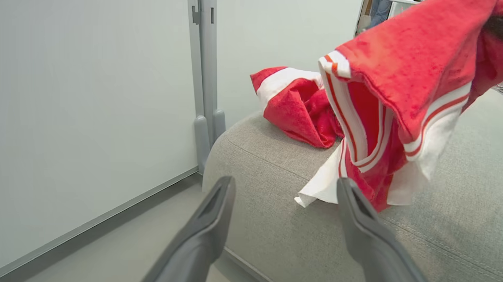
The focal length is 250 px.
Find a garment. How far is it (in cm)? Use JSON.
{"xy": [411, 72], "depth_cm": 14.9}
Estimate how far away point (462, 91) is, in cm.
17.0
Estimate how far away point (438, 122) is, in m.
0.17
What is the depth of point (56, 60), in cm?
39.4
